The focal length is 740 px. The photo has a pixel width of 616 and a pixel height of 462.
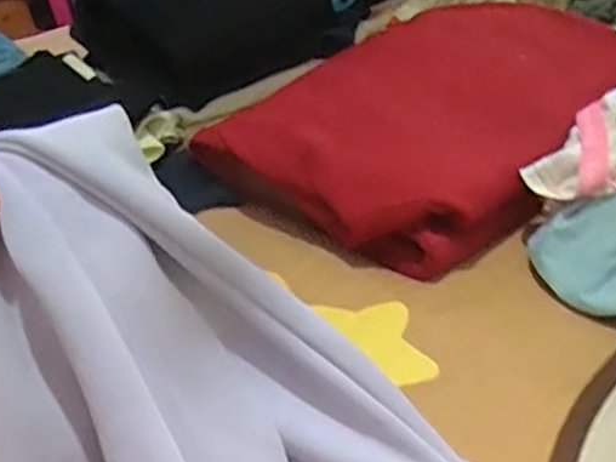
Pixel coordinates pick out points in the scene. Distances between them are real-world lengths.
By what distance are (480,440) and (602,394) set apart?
0.265 feet

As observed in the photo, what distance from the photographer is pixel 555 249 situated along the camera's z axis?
535 mm

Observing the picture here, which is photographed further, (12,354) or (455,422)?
(455,422)

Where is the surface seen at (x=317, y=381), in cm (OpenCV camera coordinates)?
(0.4, 6.1, 30.4)

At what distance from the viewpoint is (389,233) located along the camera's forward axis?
0.554 metres

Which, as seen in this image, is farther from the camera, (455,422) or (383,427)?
(455,422)

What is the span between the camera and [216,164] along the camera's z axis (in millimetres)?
618

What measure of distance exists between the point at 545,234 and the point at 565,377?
0.120 meters

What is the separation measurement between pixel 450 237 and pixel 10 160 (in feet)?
1.092

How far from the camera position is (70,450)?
289 millimetres

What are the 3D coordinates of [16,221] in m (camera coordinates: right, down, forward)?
(-0.119, -0.004, 0.293)

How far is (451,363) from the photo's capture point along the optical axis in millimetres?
479

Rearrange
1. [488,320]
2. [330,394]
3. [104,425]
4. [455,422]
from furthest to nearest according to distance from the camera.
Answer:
[488,320] > [455,422] > [330,394] > [104,425]

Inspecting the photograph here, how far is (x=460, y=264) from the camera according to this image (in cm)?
55.9

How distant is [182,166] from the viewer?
2.304 feet

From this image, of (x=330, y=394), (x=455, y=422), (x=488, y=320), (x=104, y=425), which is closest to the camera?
(x=104, y=425)

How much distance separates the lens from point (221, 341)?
11.94 inches

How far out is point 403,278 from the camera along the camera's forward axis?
55.0 centimetres

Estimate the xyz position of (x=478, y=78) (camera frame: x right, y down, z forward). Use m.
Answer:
(0.148, -0.134, 0.656)

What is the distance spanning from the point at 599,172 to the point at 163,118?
381mm

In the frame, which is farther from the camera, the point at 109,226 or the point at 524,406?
the point at 524,406

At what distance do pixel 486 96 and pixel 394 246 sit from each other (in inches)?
7.13

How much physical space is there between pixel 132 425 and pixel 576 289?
13.62 inches
